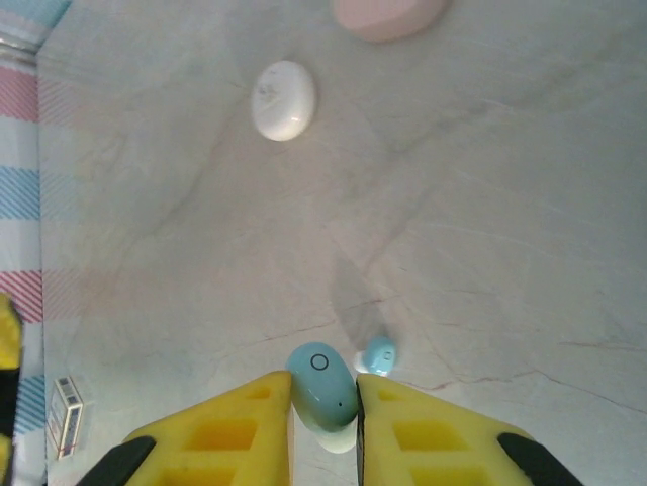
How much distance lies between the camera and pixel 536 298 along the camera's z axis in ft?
0.56

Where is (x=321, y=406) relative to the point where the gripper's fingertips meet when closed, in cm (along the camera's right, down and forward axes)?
(-0.1, 0.0, -0.8)

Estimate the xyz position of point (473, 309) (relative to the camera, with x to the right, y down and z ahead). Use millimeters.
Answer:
(73, 31, 187)

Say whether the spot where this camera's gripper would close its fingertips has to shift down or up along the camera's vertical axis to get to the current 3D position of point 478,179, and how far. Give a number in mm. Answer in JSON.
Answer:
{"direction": "up", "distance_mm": 65}

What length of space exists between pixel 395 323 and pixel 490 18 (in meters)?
0.16

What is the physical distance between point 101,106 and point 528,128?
1.592 ft

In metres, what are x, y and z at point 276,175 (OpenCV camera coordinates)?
(-0.029, -0.048, 0.276)

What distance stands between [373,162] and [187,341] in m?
0.23

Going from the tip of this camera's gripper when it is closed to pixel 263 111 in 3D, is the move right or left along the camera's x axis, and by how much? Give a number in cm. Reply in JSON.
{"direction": "left", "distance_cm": 3.7}

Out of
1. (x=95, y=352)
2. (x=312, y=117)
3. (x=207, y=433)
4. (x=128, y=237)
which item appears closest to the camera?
(x=207, y=433)

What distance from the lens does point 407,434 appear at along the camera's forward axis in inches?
2.77

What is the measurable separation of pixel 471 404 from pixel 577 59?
157mm

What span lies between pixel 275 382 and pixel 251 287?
214 mm

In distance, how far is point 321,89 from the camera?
0.820ft

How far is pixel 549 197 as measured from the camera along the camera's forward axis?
167 mm

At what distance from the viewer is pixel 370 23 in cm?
19.8

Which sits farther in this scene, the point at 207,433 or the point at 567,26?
the point at 567,26

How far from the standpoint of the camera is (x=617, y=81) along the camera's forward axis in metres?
0.15

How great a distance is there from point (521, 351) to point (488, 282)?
0.03 metres

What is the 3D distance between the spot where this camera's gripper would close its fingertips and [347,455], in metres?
0.17

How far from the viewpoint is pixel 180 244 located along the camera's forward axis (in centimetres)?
35.8

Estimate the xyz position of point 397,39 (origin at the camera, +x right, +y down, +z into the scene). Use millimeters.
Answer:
(43, -111, 215)

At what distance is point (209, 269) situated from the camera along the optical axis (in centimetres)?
32.8

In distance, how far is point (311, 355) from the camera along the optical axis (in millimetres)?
92

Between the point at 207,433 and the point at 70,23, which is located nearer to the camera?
the point at 207,433

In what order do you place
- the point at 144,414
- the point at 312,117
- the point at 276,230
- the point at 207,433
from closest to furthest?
the point at 207,433 < the point at 312,117 < the point at 276,230 < the point at 144,414

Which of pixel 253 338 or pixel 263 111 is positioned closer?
pixel 263 111
